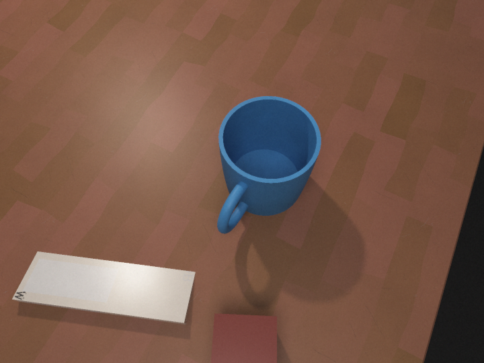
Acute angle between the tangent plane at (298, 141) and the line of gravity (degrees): 3
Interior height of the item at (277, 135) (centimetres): 8.4
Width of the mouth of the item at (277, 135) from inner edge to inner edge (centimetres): 8.2
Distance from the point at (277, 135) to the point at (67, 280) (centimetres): 25.0
